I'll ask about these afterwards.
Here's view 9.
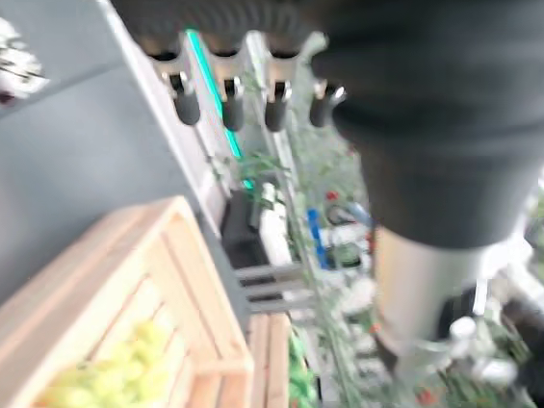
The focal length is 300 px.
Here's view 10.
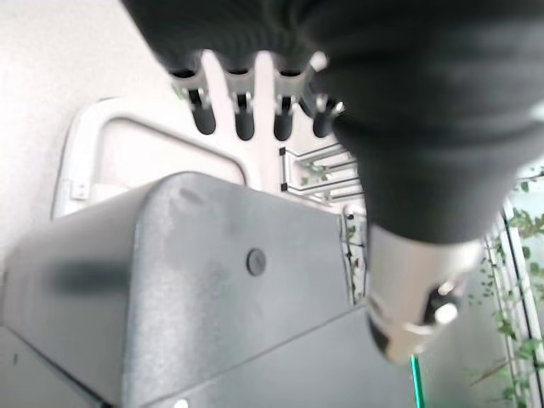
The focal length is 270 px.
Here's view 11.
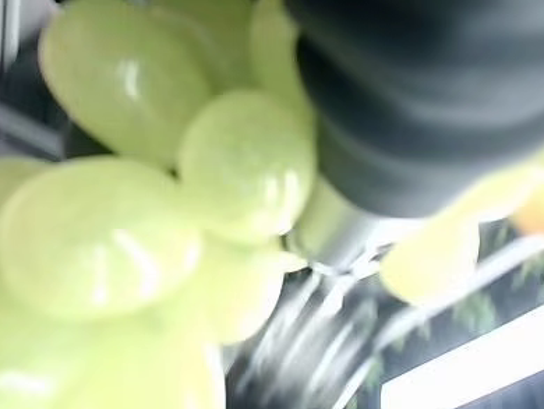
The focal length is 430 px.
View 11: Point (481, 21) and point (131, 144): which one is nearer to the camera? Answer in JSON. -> {"estimate": "point (481, 21)"}
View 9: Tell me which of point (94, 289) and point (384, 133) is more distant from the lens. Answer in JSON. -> {"estimate": "point (94, 289)"}
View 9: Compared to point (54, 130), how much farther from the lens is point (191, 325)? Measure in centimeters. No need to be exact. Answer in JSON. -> {"estimate_cm": 18}
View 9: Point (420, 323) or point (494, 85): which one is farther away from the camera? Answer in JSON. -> {"estimate": "point (420, 323)"}
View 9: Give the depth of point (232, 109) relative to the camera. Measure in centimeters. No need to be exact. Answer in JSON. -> {"estimate_cm": 18}
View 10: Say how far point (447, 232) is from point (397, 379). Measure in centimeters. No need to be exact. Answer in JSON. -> {"estimate_cm": 48}
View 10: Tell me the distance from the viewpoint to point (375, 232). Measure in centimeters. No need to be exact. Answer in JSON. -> {"estimate_cm": 11}
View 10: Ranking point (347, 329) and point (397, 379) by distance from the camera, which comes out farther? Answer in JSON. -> {"estimate": "point (397, 379)"}
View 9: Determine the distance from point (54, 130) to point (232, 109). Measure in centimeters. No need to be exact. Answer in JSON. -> {"estimate_cm": 35}
